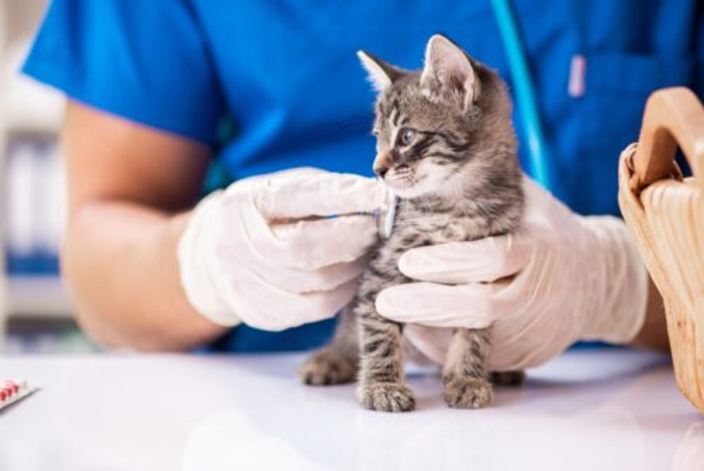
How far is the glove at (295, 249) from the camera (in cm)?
107.5
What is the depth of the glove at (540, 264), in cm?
108.5
